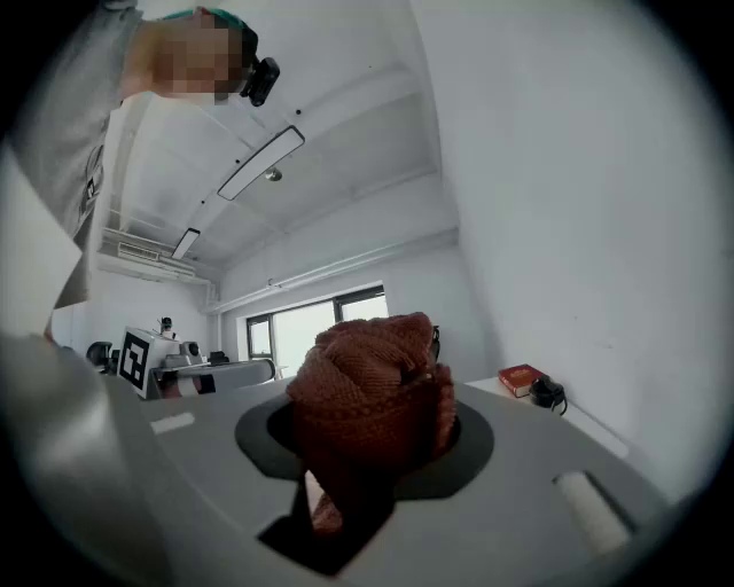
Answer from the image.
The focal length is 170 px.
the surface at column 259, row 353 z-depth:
11.7 ft.
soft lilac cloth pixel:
Not visible.
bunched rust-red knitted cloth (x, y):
column 374, row 397
